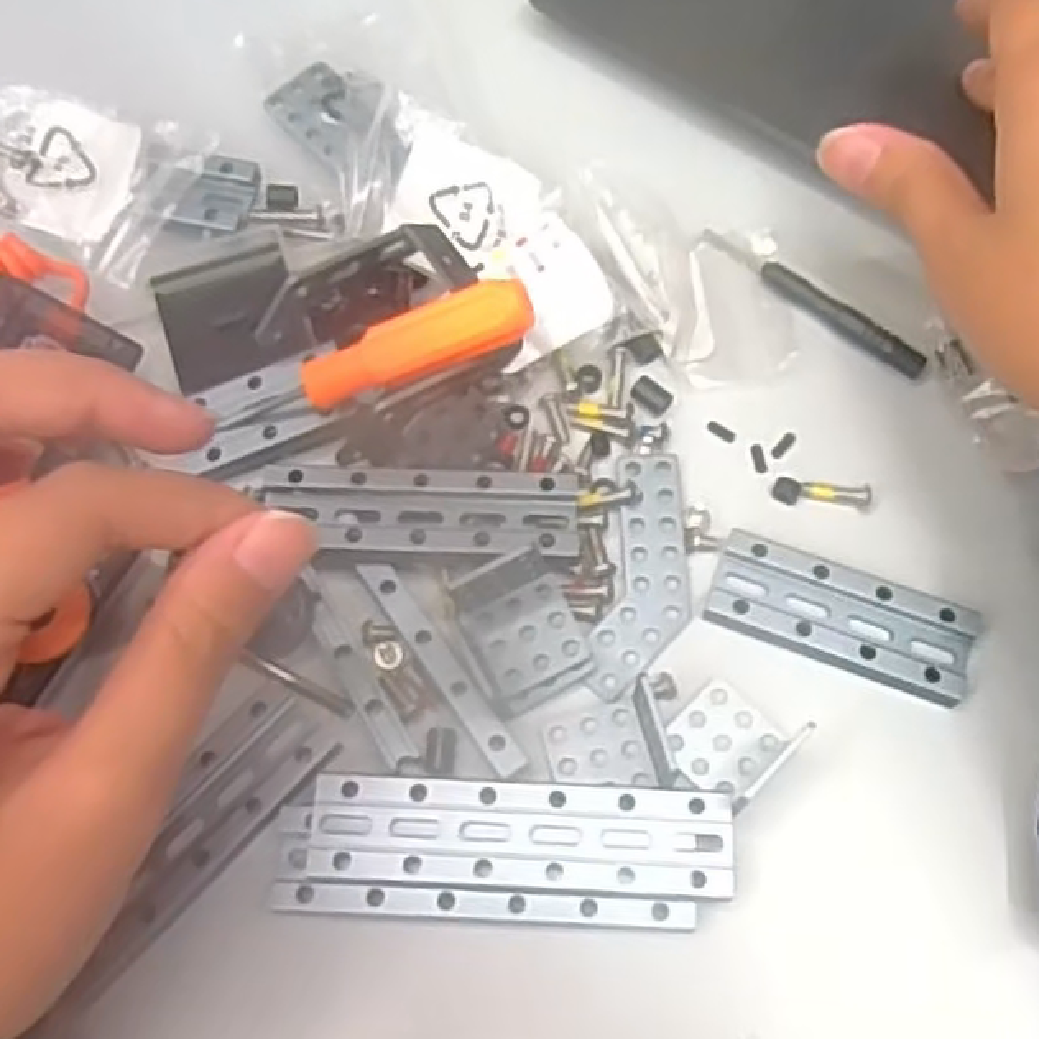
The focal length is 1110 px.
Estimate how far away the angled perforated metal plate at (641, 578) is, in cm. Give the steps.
Edge pixels: (661, 454), (620, 696)
Actual size parallel to the image plane ≈ 6.2 cm
Size in pixels = sqrt((661 - 620)^2 + (696 - 454)^2) = 245 px
Depth = focal length * actual size / size in pixels = 1110 * 6.2 / 245 = 28.1 cm
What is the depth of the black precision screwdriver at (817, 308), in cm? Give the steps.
Edge pixels: (703, 232), (925, 371)
Actual size parallel to the image plane ≈ 7.4 cm
Size in pixels = sqrt((925 - 703)^2 + (371 - 232)^2) = 262 px
Depth = focal length * actual size / size in pixels = 1110 * 7.4 / 262 = 31.4 cm
